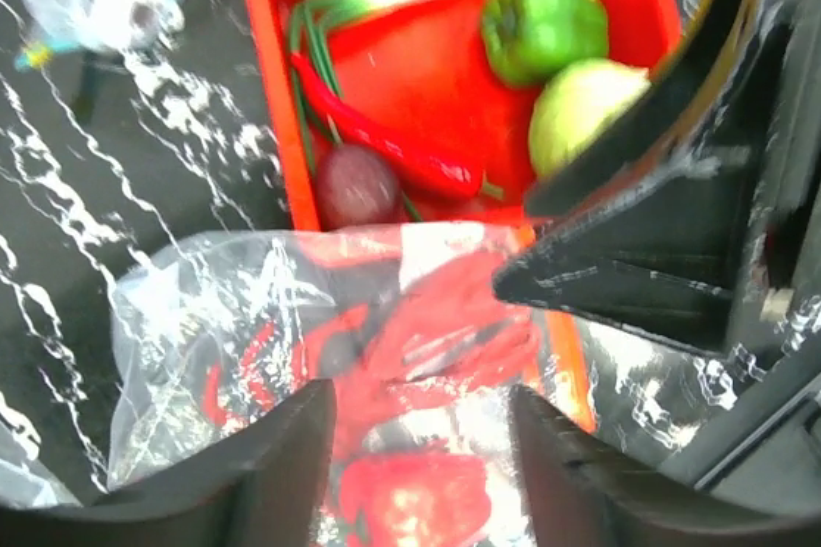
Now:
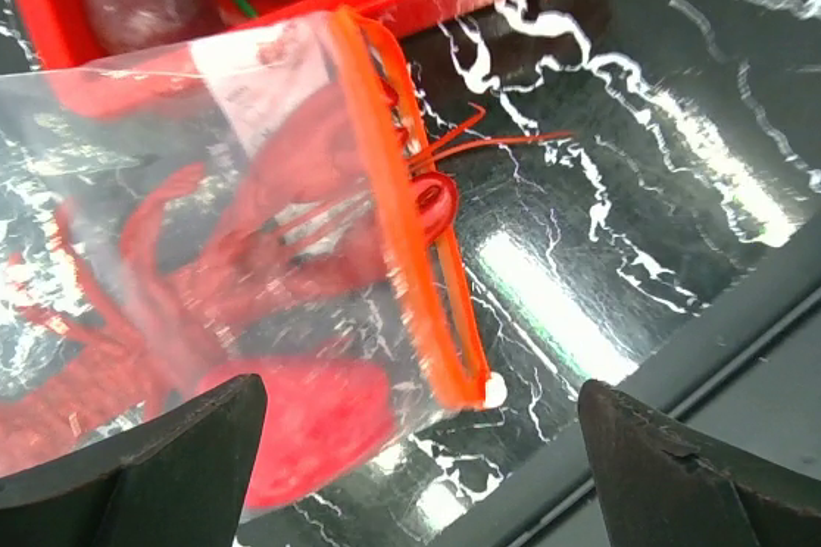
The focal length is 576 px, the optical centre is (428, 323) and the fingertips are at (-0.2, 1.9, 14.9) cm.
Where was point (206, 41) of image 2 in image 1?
[413, 226]
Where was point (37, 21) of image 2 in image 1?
[299, 193]
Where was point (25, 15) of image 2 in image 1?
[290, 187]
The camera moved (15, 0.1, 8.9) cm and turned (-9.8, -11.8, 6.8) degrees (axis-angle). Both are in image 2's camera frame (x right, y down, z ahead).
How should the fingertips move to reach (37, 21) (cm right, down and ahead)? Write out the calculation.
Match in image 1: (299, 193)
Lens distortion: small
With the camera's turn undone = (299, 193) rotated by (9.8, 11.8, -6.8) degrees = (396, 99)
Disparity in x = 396 - 37 = 359 px
Pixels from centre = 396 - 428 = -32 px
Depth = (focal length * move right - pixels from centre * move ahead) / disparity = (576 * 15 - (-32) * 8.9) / 359 = (8640 - (-284.8)) / 359 = 8924.8 / 359 = 24.9 cm
Right of the camera ≈ -17.2 cm
Down from the camera ≈ -13.3 cm
Offset = (right, down, depth) - fingertips = (-17.2, -13.3, 24.9) - (-0.2, 1.9, 14.9) = (-17.0, -15.2, 10.0) cm
Would closing now pinch that exact spot? no
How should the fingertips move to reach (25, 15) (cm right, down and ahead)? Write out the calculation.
Match in image 1: (290, 187)
Lens distortion: small
With the camera's turn undone = (290, 187) rotated by (9.8, 11.8, -6.8) degrees = (386, 95)
Disparity in x = 386 - 25 = 361 px
Pixels from centre = 386 - 428 = -42 px
Depth = (focal length * move right - pixels from centre * move ahead) / disparity = (576 * 15 - (-42) * 8.9) / 361 = (8640 - (-373.8)) / 361 = 9013.8 / 361 = 25.0 cm
Right of the camera ≈ -17.8 cm
Down from the camera ≈ -13.6 cm
Offset = (right, down, depth) - fingertips = (-17.8, -13.6, 25.0) - (-0.2, 1.9, 14.9) = (-17.6, -15.5, 10.1) cm
Would closing now pinch that exact spot? no
